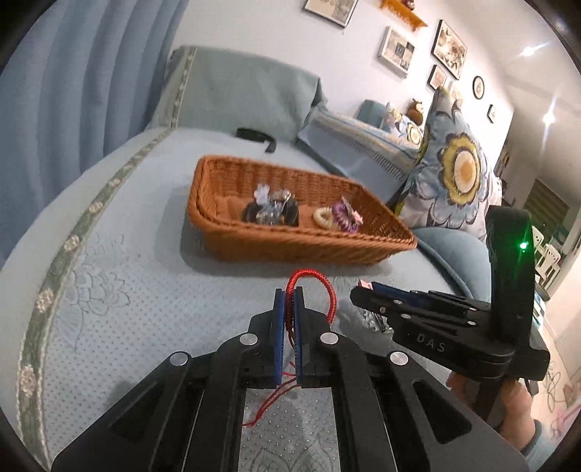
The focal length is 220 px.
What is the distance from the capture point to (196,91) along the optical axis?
81.8 centimetres

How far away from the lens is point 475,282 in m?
0.341

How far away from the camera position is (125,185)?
0.974ft

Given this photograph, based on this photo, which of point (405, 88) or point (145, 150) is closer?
point (145, 150)

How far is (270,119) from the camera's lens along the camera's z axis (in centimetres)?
100.1

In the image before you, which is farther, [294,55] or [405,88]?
[405,88]

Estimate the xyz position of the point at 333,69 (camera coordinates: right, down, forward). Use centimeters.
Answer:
(27.0, -106.3, 107.7)

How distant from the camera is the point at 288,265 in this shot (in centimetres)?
25.6

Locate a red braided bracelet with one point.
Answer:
(320,287)

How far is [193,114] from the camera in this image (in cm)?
86.0

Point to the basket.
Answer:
(291, 247)

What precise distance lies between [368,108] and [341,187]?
1224mm

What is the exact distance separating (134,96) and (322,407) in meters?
1.092

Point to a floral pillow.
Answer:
(450, 174)

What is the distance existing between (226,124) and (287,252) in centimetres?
95.1

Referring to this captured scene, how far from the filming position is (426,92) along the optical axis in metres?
1.285

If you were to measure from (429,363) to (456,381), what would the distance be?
3.41 inches

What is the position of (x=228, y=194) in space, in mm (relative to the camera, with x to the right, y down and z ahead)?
(-94, -70, 330)

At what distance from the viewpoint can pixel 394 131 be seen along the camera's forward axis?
1.135 meters

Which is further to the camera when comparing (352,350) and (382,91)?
(382,91)
